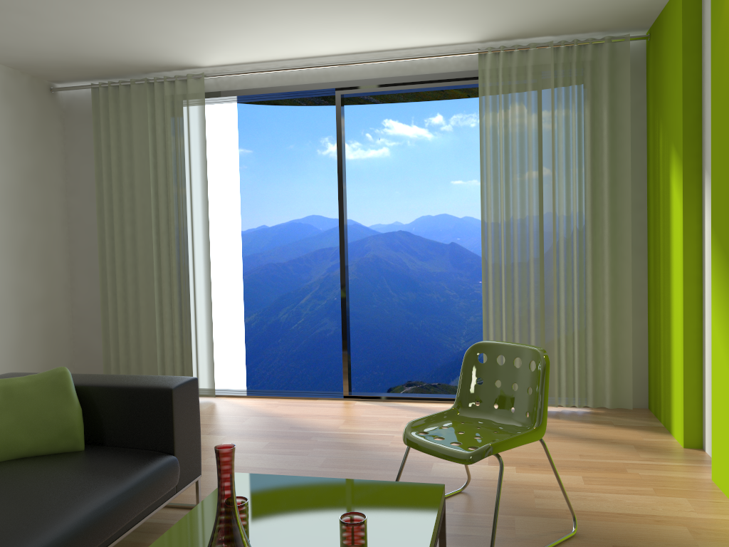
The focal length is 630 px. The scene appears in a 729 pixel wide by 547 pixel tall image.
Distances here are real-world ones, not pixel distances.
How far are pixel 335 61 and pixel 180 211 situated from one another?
1.70m

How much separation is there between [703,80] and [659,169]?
0.70 meters

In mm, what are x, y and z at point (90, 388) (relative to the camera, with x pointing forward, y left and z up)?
(2796, 1212, -509)

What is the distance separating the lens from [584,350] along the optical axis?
4.48 metres

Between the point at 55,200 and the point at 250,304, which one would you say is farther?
the point at 250,304

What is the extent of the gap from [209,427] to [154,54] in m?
2.70

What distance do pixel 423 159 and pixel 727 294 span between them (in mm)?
8340

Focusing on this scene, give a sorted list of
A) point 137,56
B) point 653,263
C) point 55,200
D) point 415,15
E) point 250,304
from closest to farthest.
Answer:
point 415,15
point 653,263
point 137,56
point 55,200
point 250,304

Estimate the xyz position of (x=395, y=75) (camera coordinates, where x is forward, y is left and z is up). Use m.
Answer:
(4.78, -0.23, 1.50)

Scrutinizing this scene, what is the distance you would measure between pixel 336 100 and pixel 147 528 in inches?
132

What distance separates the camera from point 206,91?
201 inches

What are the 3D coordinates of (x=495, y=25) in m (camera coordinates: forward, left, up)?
(4.16, -0.87, 1.63)

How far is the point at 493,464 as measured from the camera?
3.45m

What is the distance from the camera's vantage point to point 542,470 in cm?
333

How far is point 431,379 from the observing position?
11082mm

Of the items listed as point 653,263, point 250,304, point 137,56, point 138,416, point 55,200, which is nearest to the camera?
point 138,416

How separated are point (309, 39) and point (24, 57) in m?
2.10

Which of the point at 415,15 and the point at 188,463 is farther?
the point at 415,15

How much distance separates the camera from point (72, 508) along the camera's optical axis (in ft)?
6.91

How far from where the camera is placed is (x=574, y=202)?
4.43m

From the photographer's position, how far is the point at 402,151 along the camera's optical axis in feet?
36.0

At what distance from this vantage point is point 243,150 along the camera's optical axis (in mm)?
10739
